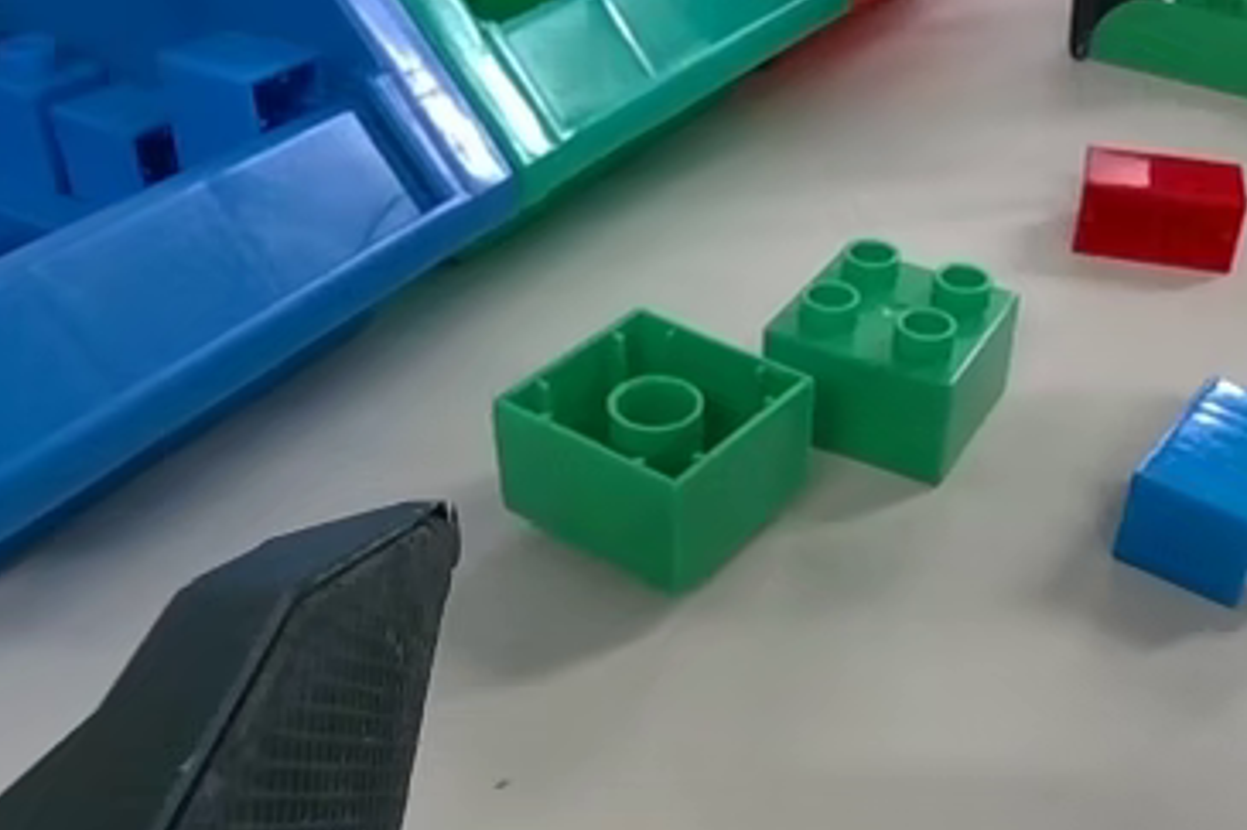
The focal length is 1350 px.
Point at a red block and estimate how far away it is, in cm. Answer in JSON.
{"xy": [1149, 210], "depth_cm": 25.9}
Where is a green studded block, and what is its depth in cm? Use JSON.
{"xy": [1224, 32], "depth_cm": 33.2}
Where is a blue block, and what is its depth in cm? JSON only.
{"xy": [1224, 500], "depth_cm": 18.3}
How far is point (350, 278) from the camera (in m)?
0.19
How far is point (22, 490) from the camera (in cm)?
15.4
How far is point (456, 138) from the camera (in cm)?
20.9
